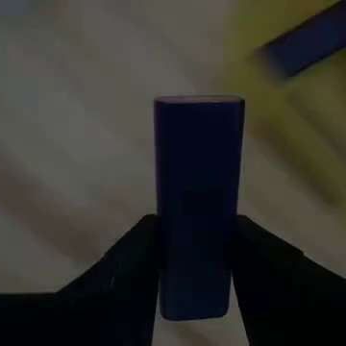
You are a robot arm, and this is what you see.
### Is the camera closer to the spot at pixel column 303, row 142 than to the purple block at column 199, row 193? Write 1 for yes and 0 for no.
0

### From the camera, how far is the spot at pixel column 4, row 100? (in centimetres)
18.7 centimetres

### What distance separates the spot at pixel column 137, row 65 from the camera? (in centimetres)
19.0 centimetres

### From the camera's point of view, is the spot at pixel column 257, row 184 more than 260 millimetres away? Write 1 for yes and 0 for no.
0

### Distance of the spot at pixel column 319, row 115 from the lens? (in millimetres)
194 millimetres

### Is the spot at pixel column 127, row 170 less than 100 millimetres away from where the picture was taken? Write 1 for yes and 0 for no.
0

